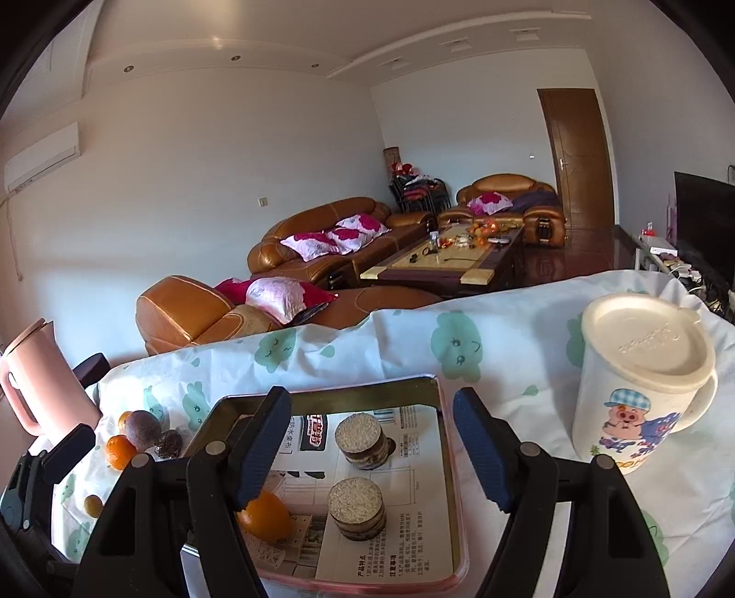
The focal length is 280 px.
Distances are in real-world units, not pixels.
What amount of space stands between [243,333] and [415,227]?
2.588m

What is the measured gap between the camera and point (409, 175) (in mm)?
3801

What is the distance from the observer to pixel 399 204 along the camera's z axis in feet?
12.788

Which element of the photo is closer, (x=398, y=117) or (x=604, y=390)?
(x=604, y=390)

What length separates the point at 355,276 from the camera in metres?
2.312

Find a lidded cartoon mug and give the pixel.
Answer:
(639, 382)

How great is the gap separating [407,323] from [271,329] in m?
0.981

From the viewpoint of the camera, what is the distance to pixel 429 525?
0.135 m

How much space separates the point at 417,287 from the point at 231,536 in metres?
1.471

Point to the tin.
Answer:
[443, 442]

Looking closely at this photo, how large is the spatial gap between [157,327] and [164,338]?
0.240 ft

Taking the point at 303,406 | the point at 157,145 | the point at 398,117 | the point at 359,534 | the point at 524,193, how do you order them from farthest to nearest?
the point at 398,117 > the point at 524,193 > the point at 157,145 > the point at 303,406 > the point at 359,534

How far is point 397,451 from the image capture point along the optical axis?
7.72 inches

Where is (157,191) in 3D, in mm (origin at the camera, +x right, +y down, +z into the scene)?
(-1791, -1054, 1692)

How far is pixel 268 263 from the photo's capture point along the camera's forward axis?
2.346 m

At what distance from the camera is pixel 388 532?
0.137 metres

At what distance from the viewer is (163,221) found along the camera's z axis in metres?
1.797

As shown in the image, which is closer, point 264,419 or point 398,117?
point 264,419

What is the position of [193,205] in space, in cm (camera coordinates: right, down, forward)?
(-156.3, -98.2, 200.0)
